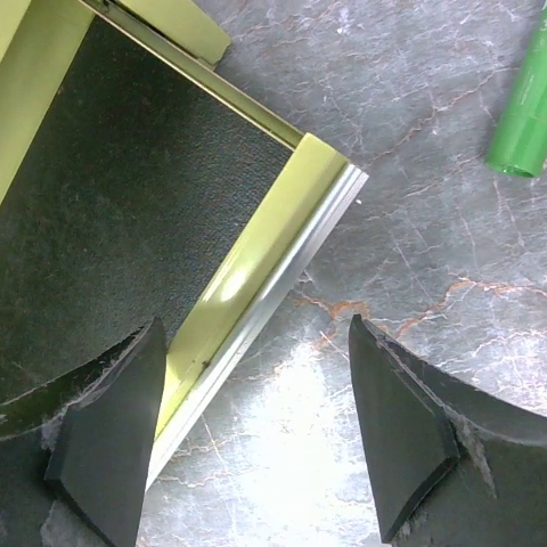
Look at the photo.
Q1. 30 millimeters forward along the gripper axis — would that still leave it short of the green stick?
A1. yep

Q2. Is the green stick on the gripper's right or left side? Tell me briefly.
A2. Right, as far as I can tell.

